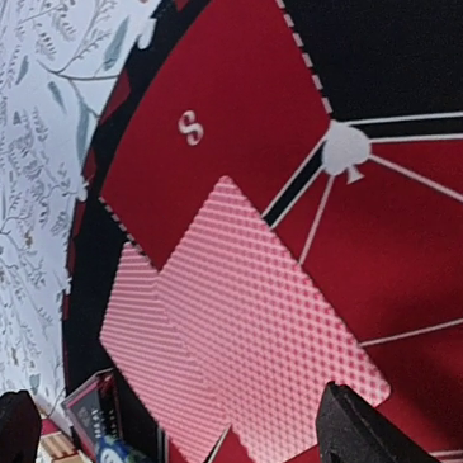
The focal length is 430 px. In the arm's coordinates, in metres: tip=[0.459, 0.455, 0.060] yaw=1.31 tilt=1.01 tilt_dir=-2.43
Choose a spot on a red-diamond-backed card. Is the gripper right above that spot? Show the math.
Red-diamond-backed card: pixel (267, 340)
Going straight down, the gripper lands at: (294, 367)
Gap right in the picture ~ -0.011 m
Gap up in the picture ~ 0.006 m
Picture right, in the arm's axes = (cos(yaw), sin(yaw)) = (cos(1.31), sin(1.31)) = (0.258, 0.966)
Picture up, in the arm's axes = (-sin(yaw), cos(yaw)) = (-0.966, 0.258)
Move = gap right * picture right + gap up * picture up = -0.011 * (0.258, 0.966) + 0.006 * (-0.966, 0.258) = (-0.009, -0.009) m
Target = tip + move = (0.459, 0.455) + (-0.009, -0.009) = (0.450, 0.446) m
Length of the move = sqrt((-0.009)**2 + (-0.009)**2) = 0.013 m
Lined up (within 0.02 m)? 0.013 < 0.02, so yes
